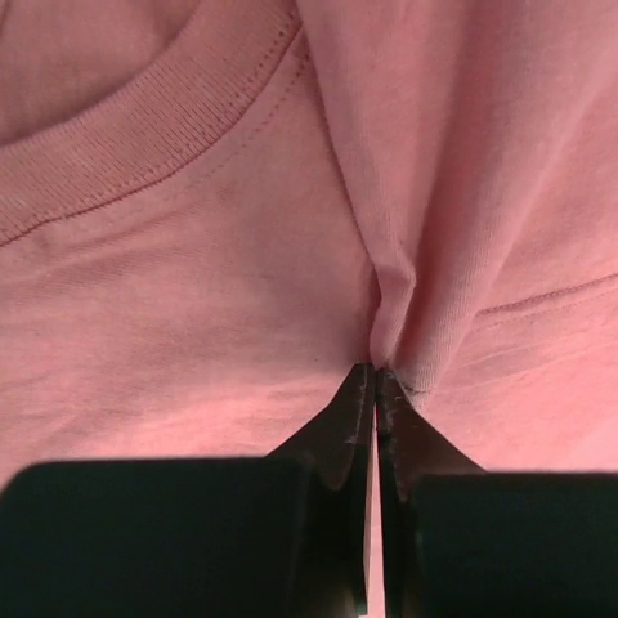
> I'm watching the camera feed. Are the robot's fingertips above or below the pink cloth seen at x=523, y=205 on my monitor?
Below.
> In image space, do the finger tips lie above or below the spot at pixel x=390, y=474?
Above.
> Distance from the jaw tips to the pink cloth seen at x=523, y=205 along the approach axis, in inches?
About 0.8 inches.
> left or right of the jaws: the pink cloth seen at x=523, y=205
Right.
